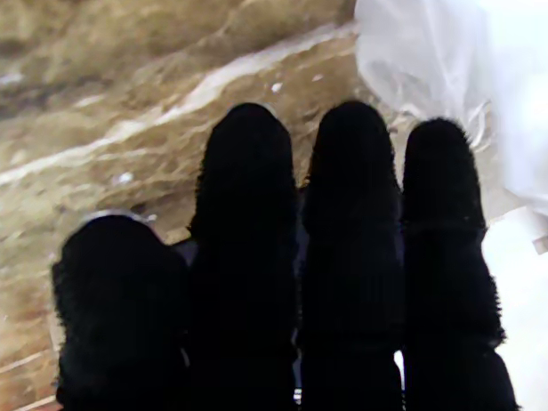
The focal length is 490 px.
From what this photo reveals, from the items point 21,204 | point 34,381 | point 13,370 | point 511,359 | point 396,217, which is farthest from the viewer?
point 511,359

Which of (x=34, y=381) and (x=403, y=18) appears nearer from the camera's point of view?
(x=403, y=18)

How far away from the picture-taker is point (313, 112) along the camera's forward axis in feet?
0.509

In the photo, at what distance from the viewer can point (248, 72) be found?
0.412 ft

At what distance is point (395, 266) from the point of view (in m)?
0.091

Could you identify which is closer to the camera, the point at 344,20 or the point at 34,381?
the point at 344,20

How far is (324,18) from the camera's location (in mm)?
115

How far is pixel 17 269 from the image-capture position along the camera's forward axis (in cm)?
18.4

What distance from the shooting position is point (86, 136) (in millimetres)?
128

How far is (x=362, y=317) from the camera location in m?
0.087

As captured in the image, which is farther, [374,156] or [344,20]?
[344,20]

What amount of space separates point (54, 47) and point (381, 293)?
7.7cm

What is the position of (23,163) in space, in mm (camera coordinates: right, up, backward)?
(-60, 10, -129)

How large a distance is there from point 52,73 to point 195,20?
30mm

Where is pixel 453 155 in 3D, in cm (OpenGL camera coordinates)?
(3.8, 1.1, -9.9)

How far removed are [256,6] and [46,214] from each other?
9.2cm

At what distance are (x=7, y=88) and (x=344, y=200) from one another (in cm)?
7.0

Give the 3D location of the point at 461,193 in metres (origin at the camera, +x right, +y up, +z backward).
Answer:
(0.039, 0.003, -0.096)

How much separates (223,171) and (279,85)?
0.160ft

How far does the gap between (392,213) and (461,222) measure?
0.046ft

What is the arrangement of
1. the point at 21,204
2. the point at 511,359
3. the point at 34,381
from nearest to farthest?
the point at 21,204 → the point at 34,381 → the point at 511,359

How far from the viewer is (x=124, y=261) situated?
0.272ft

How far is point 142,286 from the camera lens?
0.271 feet
